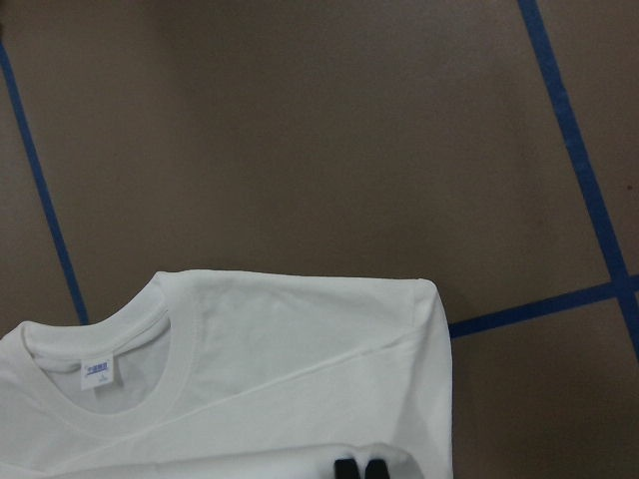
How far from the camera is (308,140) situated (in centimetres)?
33.1

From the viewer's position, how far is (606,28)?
280 millimetres

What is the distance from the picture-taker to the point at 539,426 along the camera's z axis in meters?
0.301

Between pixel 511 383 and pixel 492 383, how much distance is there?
0.47 inches

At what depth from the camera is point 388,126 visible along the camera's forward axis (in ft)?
1.037

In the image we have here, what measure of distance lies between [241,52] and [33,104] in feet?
0.639

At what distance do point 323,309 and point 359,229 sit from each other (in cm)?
6.3

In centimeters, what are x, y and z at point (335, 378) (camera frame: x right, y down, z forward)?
(1.1, 10.0, 32.7)

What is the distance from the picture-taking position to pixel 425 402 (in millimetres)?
302

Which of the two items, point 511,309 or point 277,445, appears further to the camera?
point 277,445

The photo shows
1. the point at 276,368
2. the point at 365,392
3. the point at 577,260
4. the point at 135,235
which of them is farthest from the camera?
the point at 135,235

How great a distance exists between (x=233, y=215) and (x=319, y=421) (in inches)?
6.47

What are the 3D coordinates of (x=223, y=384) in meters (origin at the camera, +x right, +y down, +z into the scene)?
(-0.075, 0.113, 0.354)

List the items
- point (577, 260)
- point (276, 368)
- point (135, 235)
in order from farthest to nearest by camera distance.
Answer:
point (135, 235), point (276, 368), point (577, 260)

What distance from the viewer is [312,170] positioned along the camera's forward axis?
331mm

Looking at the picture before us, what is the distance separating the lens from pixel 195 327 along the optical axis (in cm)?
35.9

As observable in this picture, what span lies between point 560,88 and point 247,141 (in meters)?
0.213

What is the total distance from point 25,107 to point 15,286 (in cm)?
15.7

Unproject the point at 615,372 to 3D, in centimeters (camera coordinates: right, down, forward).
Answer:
(18.5, 8.4, 28.8)

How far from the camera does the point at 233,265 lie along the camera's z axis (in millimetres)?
351

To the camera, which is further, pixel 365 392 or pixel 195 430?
pixel 195 430

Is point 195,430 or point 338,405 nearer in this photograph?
point 338,405

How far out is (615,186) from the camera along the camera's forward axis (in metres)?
0.283
